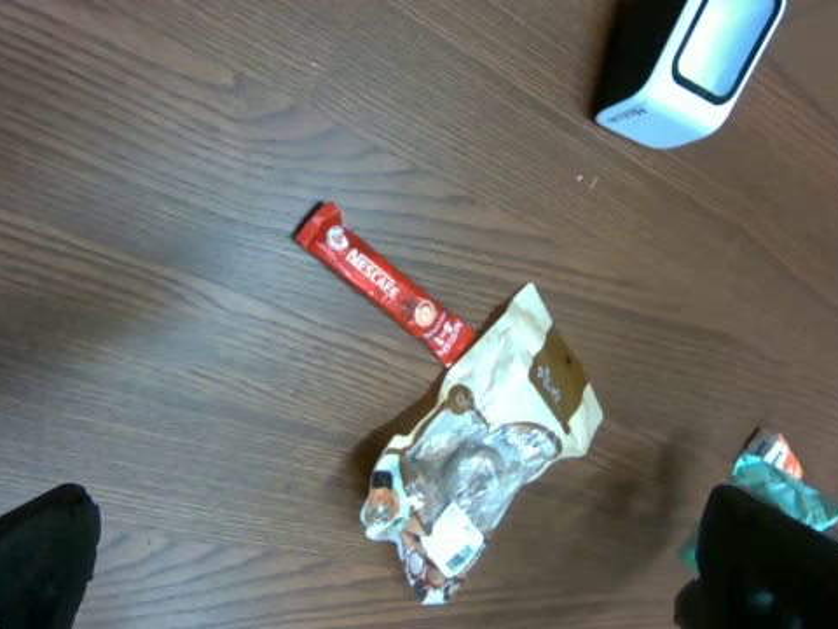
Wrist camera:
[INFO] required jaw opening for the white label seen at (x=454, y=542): 1.5 inches
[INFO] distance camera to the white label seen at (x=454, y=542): 16.4 inches
